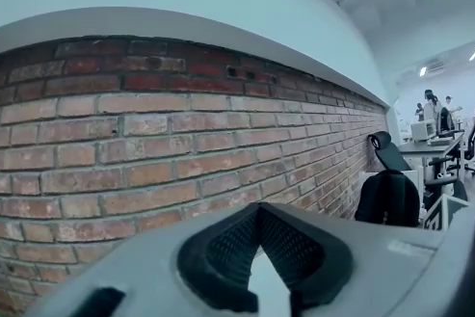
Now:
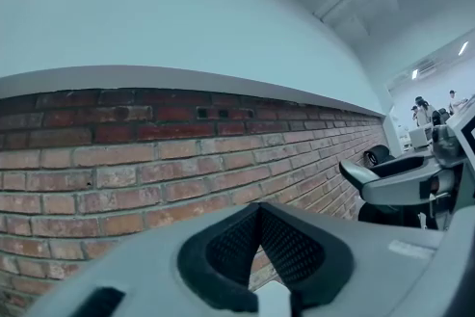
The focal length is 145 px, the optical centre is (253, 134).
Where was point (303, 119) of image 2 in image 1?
[318, 93]
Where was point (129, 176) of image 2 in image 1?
[160, 124]
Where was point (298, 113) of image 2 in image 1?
[314, 86]
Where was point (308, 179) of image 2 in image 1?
[320, 149]
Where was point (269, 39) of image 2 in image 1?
[294, 13]
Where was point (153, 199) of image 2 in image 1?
[184, 149]
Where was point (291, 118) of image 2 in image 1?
[308, 91]
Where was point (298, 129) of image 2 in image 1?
[313, 101]
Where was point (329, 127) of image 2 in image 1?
[340, 106]
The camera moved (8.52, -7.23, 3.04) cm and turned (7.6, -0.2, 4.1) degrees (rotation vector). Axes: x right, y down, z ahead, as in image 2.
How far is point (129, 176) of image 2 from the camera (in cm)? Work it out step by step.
In image 1: (160, 124)
Lens distortion: too large to triangulate
Depth ≈ 29.9 cm
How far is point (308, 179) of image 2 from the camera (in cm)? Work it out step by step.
In image 1: (320, 149)
Lens distortion: small
Corrected for the turn = (320, 149) rotated by (-7.6, 0.2, -4.1) degrees = (324, 164)
Disparity in x = 324 - 308 = 16 px
Pixels from centre = 324 - 253 = 71 px
Depth = (focal length × move right - pixels from centre × move ahead) / disparity = (145 × 8.52 - 71 × 3.04) / 16 = (1235.4 - 215.84) / 16 = 1019.56 / 16 = 63.7 cm
